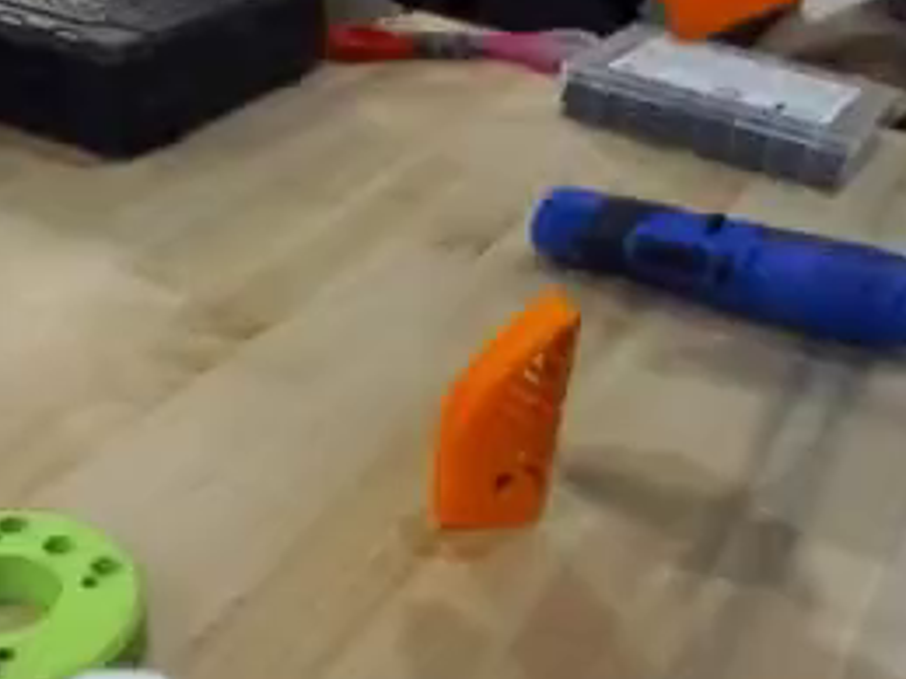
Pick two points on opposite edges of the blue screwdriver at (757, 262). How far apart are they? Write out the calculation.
Physical size: about 4.4 cm
Edges: (746, 319), (765, 226)
Size in pixels = sqrt((765 - 746)^2 + (319 - 226)^2) = 95 px
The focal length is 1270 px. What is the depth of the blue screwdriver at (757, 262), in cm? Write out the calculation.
Distance from the camera = focal length * physical size / size in pixels = 1270 * 4.4 / 95 = 58.8 cm
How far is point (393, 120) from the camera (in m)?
0.806
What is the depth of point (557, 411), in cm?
45.7
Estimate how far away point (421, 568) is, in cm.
45.3
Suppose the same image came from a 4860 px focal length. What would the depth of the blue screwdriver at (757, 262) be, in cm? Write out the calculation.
Distance from the camera = focal length * physical size / size in pixels = 4860 * 4.4 / 95 = 225.1 cm
